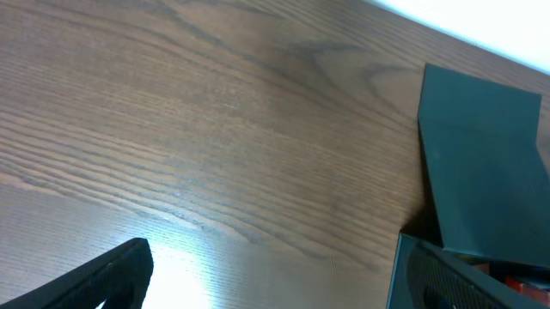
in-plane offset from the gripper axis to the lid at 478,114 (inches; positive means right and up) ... [11.7, -2.1]
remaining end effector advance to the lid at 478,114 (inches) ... 12.7
